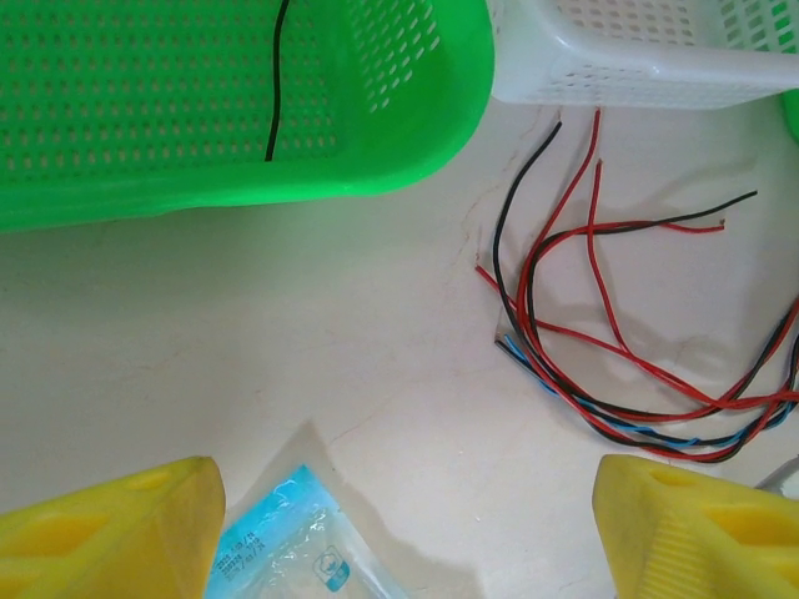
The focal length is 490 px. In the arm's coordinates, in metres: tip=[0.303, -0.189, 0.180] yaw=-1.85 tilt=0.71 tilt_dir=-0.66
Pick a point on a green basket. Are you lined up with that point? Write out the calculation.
Green basket: pixel (137, 102)
Spot straight below the gripper: (309, 430)
Gap right in the image ≈ -0.091 m
Gap up in the image ≈ 0.162 m
Image right, in the arm's axes = (cos(yaw), sin(yaw)) = (cos(-1.85), sin(-1.85)) = (-0.276, -0.961)
Image up, in the arm's axes = (-sin(yaw), cos(yaw)) = (0.961, -0.276)
Move = gap right * image right + gap up * image up = -0.091 * (-0.276, -0.961) + 0.162 * (0.961, -0.276) = (0.181, 0.043) m
Target = tip + move = (0.303, -0.189) + (0.181, 0.043) = (0.484, -0.146) m
Length of the move = sqrt(0.181^2 + 0.043^2) = 0.186 m
Lined up (within 0.02 m)? 0.186 >= 0.02, so no
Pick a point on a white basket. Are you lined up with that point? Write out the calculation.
White basket: pixel (597, 53)
Spot straight below the gripper: (309, 430)
Gap right in the image ≈ 0.101 m
Gap up in the image ≈ 0.154 m
Image right, in the arm's axes = (cos(yaw), sin(yaw)) = (cos(-1.85), sin(-1.85)) = (-0.276, -0.961)
Image up, in the arm's axes = (-sin(yaw), cos(yaw)) = (0.961, -0.276)
Move = gap right * image right + gap up * image up = 0.101 * (-0.276, -0.961) + 0.154 * (0.961, -0.276) = (0.120, -0.140) m
Target = tip + move = (0.303, -0.189) + (0.120, -0.140) = (0.423, -0.329) m
Length of the move = sqrt(0.120^2 + (-0.140)^2) = 0.184 m
Lined up (within 0.02 m)? 0.184 >= 0.02, so no
